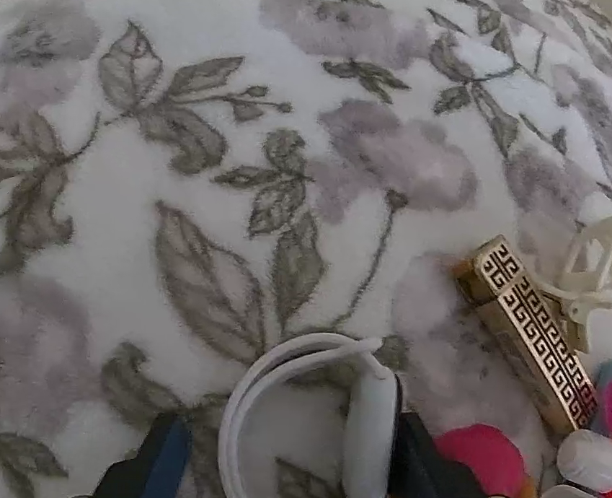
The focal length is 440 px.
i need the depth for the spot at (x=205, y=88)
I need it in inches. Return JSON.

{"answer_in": 6.3}

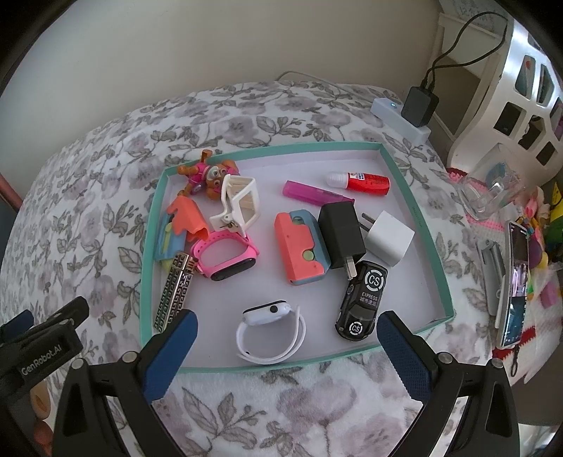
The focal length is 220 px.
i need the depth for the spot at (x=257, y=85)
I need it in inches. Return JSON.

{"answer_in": 14.9}

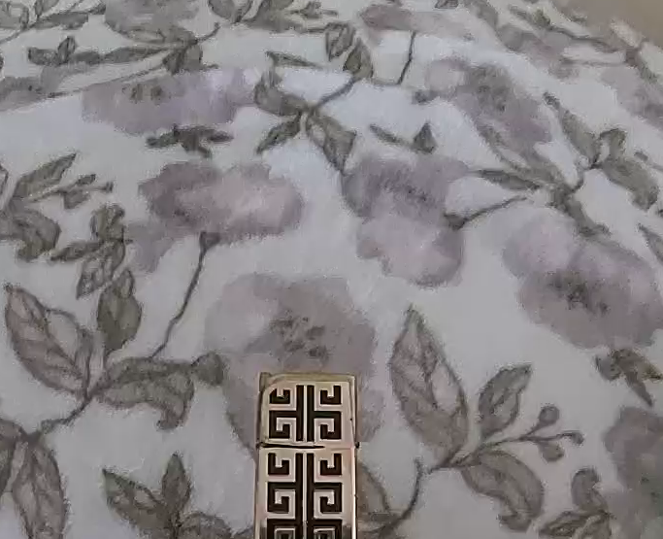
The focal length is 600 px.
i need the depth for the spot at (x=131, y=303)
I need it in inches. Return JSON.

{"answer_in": 8.5}

